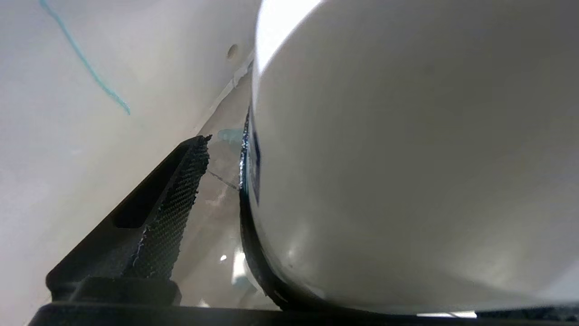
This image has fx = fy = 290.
Question: I'd like the distance from the camera to the surface at [211, 248]. [mm]
Answer: 212

Question: please estimate depth for the surface at [203, 268]
[mm]
Answer: 206

Question: how far away is the surface at [44, 91] from the surface at [203, 268]
[mm]
Answer: 140

Question: Let me know the depth of the surface at [224, 286]. [mm]
Answer: 203

